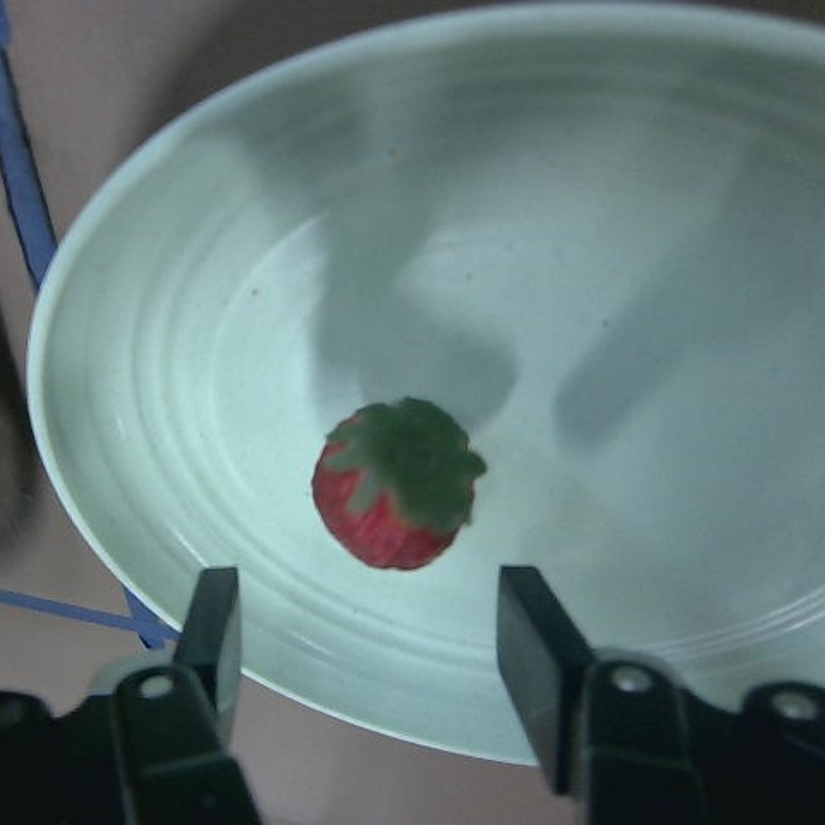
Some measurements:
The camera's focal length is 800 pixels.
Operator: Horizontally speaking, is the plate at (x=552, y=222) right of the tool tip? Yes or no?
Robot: Yes
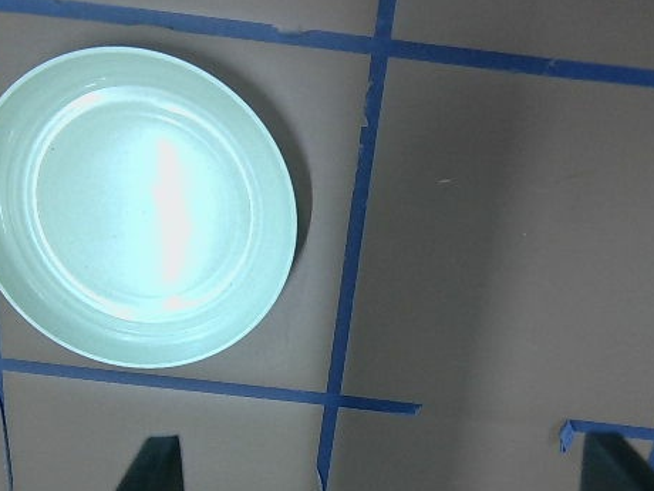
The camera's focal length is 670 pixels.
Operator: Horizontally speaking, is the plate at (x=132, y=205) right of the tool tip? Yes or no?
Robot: No
